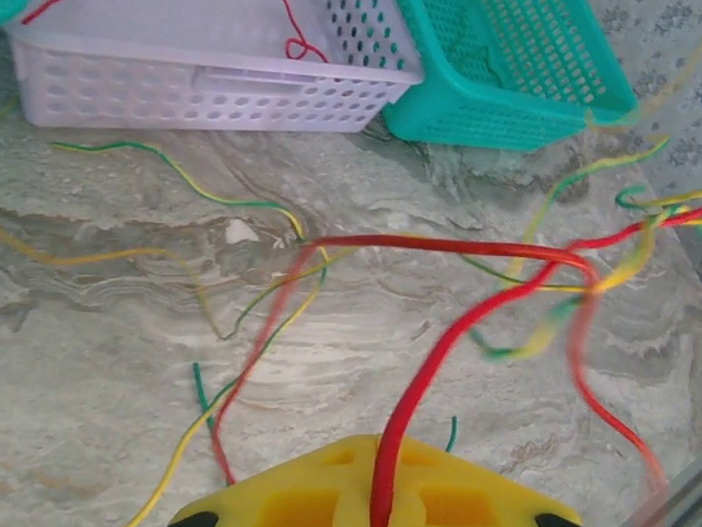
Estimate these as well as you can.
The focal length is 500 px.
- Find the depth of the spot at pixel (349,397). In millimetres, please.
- 318 millimetres.
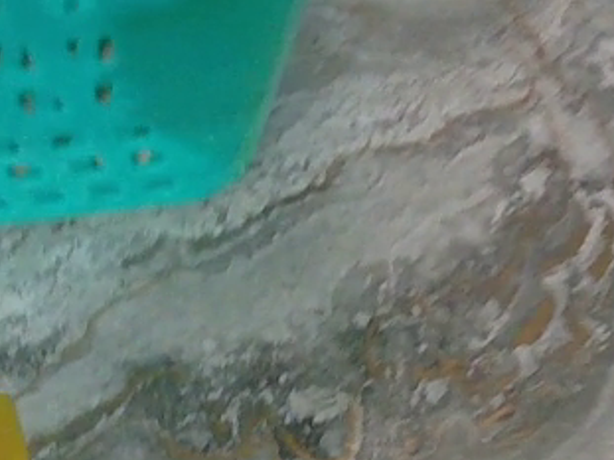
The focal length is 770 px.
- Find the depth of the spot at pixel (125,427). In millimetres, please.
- 154 millimetres.
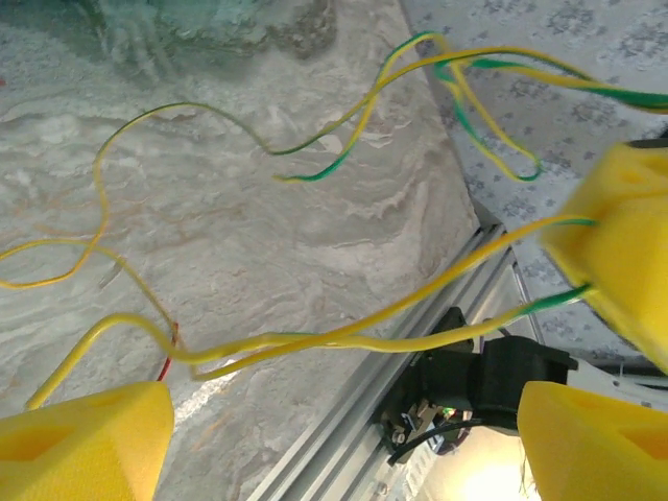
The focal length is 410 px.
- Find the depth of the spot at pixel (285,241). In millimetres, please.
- 358 millimetres.
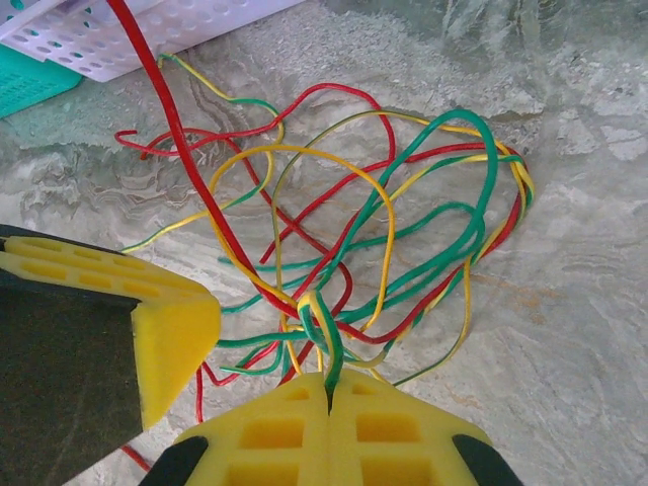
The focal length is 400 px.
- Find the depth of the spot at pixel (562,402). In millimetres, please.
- 147 millimetres.
